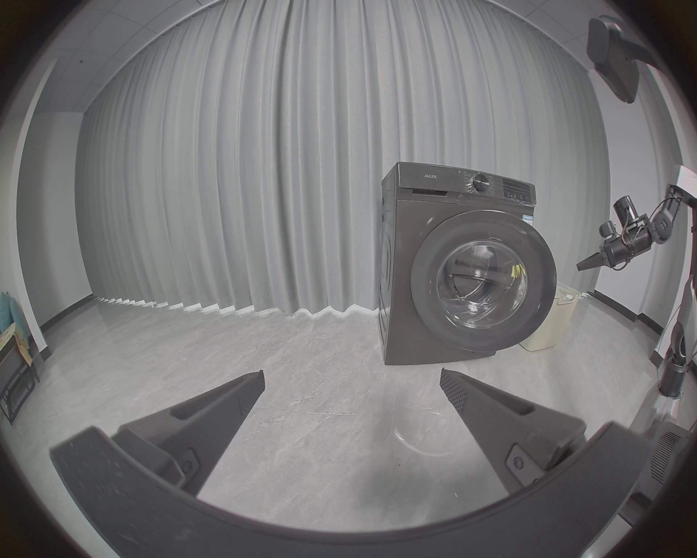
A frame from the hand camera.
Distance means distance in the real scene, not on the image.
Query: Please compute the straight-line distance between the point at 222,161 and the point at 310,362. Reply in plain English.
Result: About 131.6 cm, straight-line.
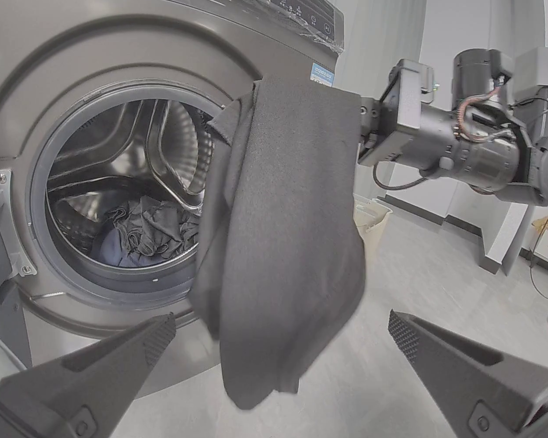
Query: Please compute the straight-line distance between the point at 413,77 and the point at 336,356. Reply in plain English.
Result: About 72.5 cm, straight-line.
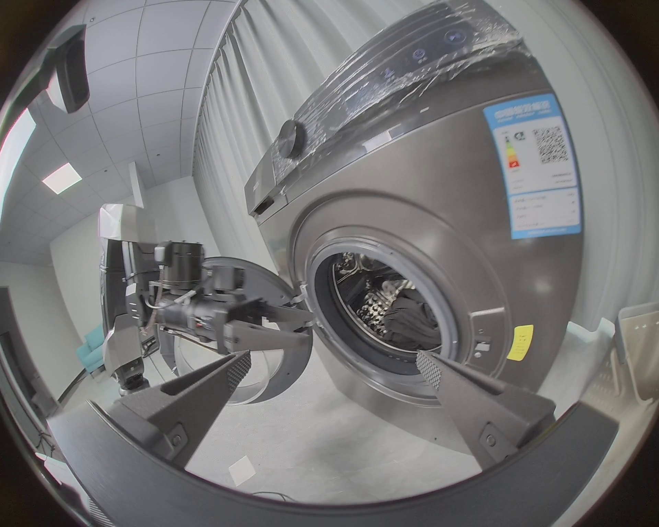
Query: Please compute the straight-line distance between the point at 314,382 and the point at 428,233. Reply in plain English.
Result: About 85.1 cm, straight-line.
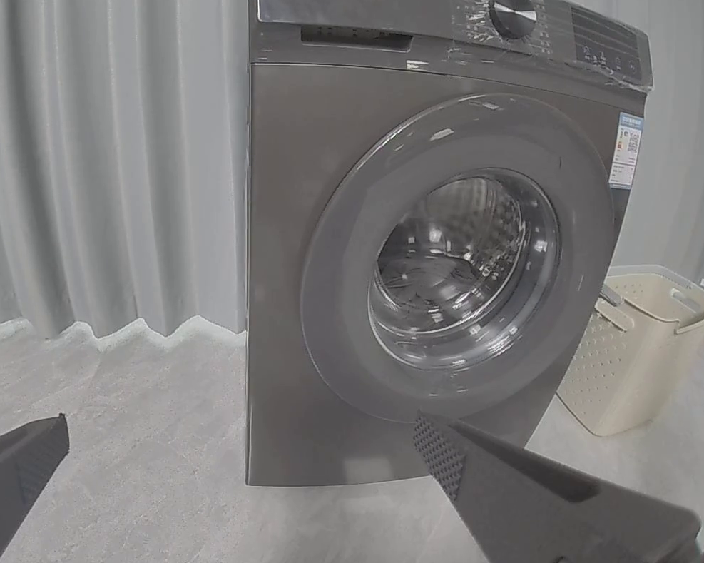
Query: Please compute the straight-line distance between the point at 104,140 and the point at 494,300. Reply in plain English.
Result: About 93.6 cm, straight-line.
